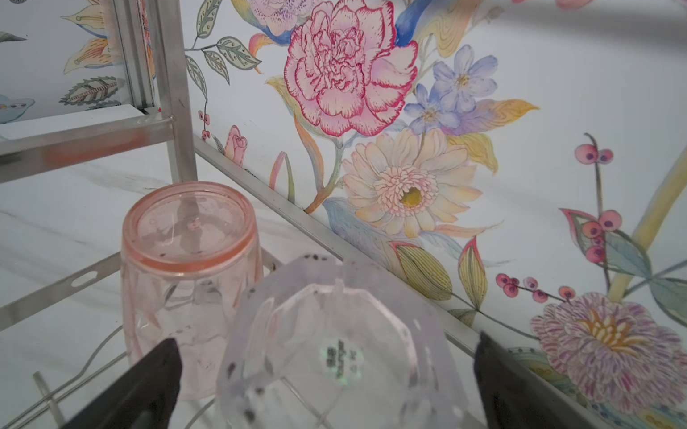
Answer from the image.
Depth of the spot at pixel 643,77 from the viewer?
[1] 878 millimeters
[2] 404 millimeters
[3] 186 millimeters
Answer:
3
Depth of the spot at pixel 471,158 from the viewer?
[1] 259 millimeters
[2] 120 millimeters
Answer:
1
Depth of the spot at pixel 482,48 from the viewer?
[1] 113 millimeters
[2] 445 millimeters
[3] 224 millimeters
Answer:
3
Depth of the spot at pixel 70,254 from the viewer?
[1] 257 millimeters
[2] 554 millimeters
[3] 1193 millimeters
[4] 119 millimeters
Answer:
1
Depth of the spot at pixel 15,59 from the viewer?
[1] 402 millimeters
[2] 52 millimeters
[3] 204 millimeters
[4] 103 millimeters
Answer:
1
Depth of the spot at pixel 587,4 from the viewer?
[1] 370 millimeters
[2] 185 millimeters
Answer:
2
What's the distance between the spot at pixel 643,77 and the spot at pixel 471,158?
[1] 236 millimeters
[2] 108 millimeters
Answer:
2
distance from camera to the spot at pixel 356,349?
[1] 92 millimeters
[2] 349 millimeters
[3] 144 millimeters
[4] 224 millimeters
Answer:
1
